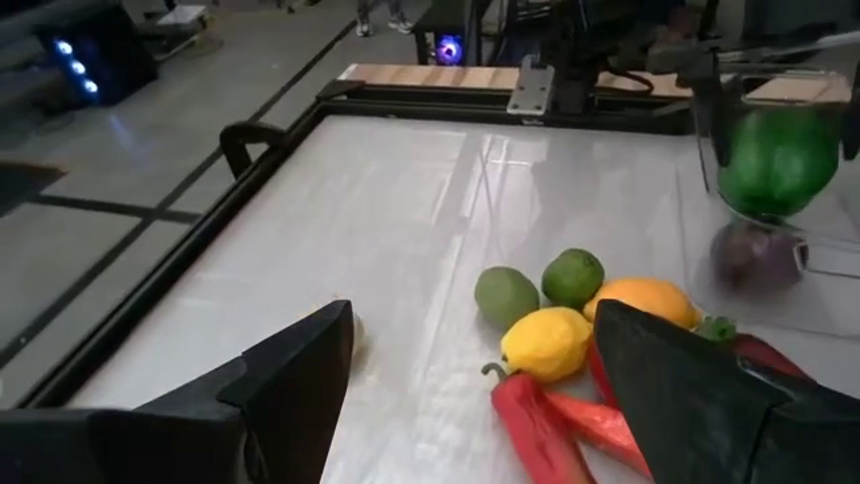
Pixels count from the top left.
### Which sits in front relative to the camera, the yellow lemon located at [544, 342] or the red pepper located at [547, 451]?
The red pepper is in front.

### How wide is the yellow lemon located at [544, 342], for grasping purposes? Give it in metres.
About 0.06 m across.

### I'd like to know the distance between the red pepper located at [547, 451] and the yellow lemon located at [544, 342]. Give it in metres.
Looks like 0.07 m.

